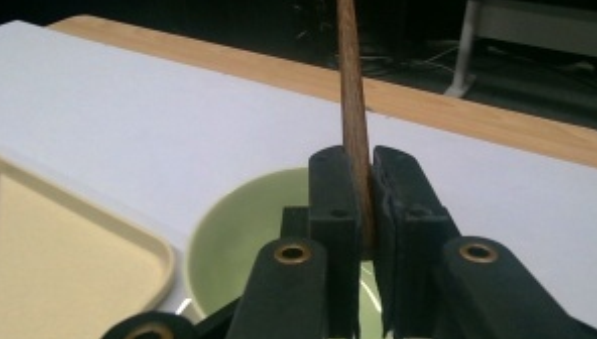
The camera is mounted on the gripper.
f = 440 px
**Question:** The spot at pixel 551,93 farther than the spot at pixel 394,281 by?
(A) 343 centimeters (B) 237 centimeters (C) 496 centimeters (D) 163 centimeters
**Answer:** D

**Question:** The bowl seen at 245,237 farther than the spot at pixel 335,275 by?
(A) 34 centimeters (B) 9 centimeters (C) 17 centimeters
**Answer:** C

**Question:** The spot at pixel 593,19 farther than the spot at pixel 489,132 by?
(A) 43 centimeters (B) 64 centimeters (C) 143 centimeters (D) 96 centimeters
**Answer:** D

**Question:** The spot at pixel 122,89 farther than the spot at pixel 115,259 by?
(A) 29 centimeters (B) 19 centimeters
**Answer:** B

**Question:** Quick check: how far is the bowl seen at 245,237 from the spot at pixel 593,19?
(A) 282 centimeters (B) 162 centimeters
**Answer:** B

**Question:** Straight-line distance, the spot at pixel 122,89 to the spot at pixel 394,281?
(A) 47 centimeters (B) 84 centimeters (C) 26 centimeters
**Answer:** A

